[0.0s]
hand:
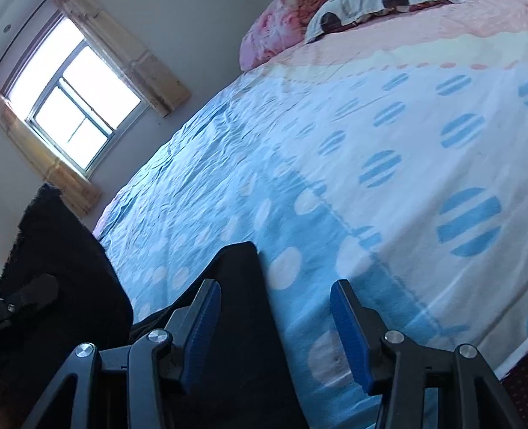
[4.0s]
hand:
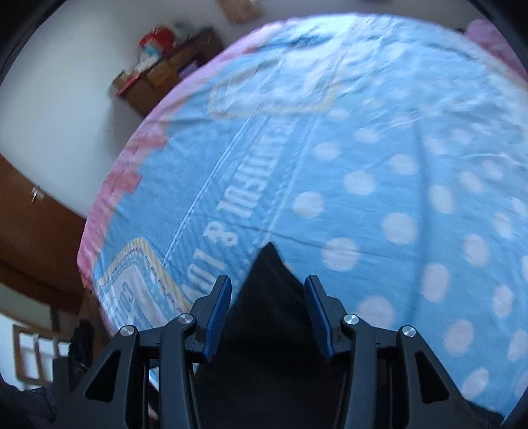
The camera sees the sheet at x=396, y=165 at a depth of 6.5 inches.
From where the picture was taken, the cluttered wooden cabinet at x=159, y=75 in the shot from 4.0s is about 46.1 inches away.
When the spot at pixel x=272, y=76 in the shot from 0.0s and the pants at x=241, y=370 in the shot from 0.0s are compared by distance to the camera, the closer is the pants at x=241, y=370 in the shot from 0.0s.
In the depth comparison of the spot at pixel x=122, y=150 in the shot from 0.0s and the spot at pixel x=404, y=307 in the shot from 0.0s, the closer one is the spot at pixel x=404, y=307 in the shot from 0.0s.
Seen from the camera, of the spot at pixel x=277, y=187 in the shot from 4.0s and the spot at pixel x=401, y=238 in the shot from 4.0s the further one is the spot at pixel x=277, y=187 in the shot from 4.0s.
